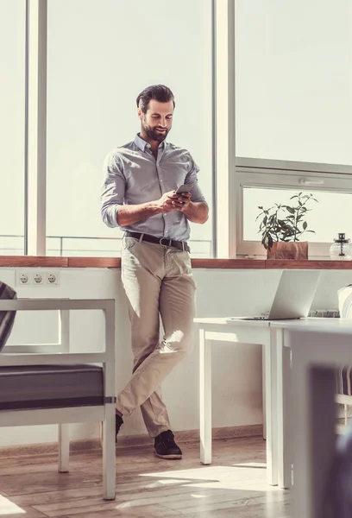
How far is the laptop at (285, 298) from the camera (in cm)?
288.3
